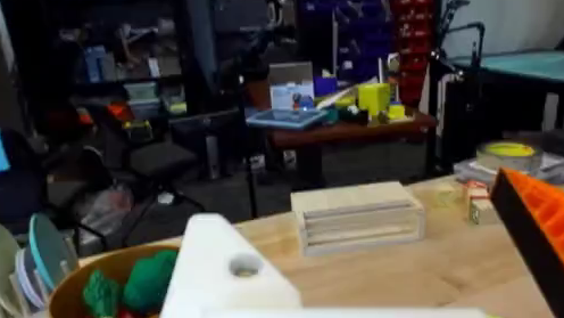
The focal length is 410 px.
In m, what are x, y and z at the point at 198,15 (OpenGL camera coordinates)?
(-0.754, 1.299, -3.815)

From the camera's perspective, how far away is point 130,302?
410 mm

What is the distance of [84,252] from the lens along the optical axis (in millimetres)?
2466

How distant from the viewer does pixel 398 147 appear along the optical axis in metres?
3.769

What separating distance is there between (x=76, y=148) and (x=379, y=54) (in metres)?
2.999

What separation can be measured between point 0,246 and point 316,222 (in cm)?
39.8

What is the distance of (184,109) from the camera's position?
12.689 feet

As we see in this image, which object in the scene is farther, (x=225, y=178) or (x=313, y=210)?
(x=225, y=178)

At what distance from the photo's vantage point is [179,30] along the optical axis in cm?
384.8

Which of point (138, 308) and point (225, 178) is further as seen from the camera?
point (225, 178)

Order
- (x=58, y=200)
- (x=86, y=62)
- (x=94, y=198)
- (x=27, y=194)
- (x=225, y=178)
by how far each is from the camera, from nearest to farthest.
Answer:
(x=27, y=194) < (x=58, y=200) < (x=94, y=198) < (x=225, y=178) < (x=86, y=62)

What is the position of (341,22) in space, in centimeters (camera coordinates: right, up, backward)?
(59.5, 135.0, -409.6)

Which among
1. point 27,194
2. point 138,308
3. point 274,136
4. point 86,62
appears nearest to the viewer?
point 138,308

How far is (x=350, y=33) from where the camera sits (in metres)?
4.172

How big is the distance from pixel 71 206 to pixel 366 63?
10.498 ft

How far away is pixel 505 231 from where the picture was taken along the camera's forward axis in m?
0.604

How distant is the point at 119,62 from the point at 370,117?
3038mm

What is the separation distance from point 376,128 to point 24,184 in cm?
150.0

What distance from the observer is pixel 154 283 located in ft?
1.317

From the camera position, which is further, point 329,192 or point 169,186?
point 169,186

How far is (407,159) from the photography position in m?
3.451

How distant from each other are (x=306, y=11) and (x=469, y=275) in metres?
3.712

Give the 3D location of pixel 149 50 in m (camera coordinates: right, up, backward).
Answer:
(-1.259, 1.030, -4.031)
